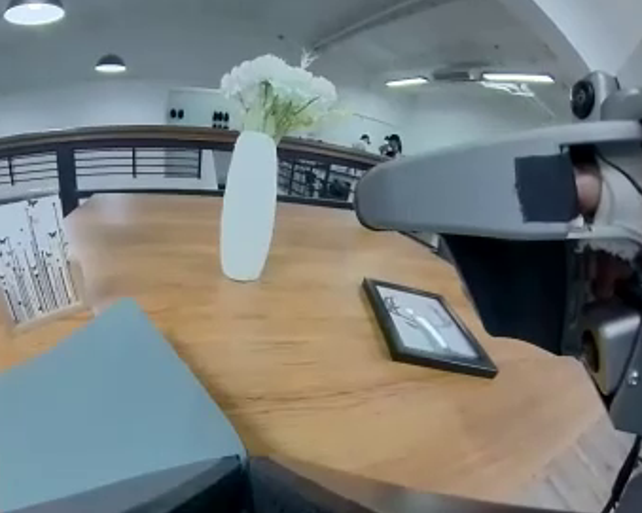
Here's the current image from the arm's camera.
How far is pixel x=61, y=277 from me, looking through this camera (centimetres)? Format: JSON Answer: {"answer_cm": 23.7}
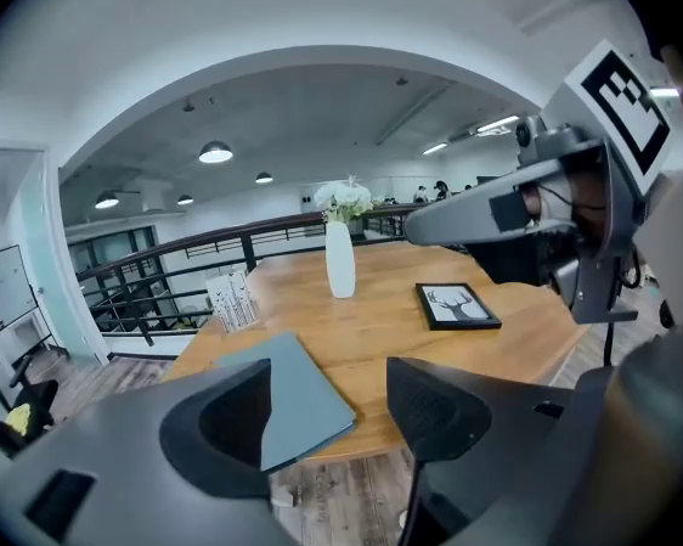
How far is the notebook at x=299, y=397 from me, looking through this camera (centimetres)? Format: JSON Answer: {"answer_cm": 22.2}
